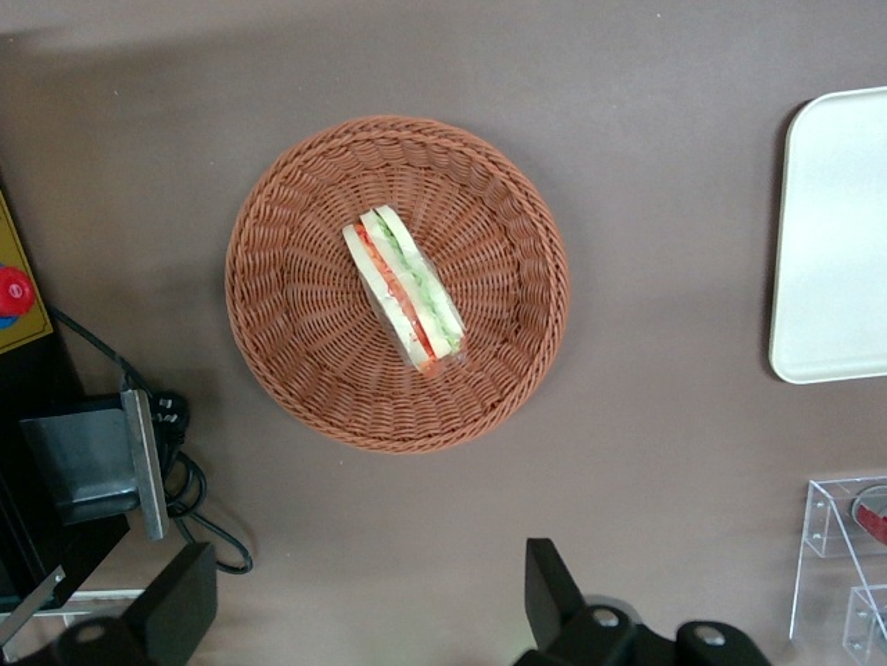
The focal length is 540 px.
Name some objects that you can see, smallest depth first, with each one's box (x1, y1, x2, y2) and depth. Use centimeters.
- wrapped sandwich: [342, 205, 464, 375], 41.9 cm
- yellow emergency stop box: [0, 191, 53, 354], 47.6 cm
- brown wicker basket: [226, 117, 568, 452], 50.7 cm
- white rectangular tray: [771, 87, 887, 383], 51.6 cm
- clear acrylic holder: [790, 477, 887, 666], 60.0 cm

